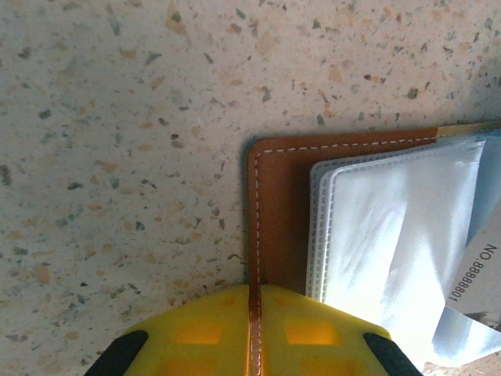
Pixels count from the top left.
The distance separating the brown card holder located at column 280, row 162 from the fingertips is 4.3 centimetres.
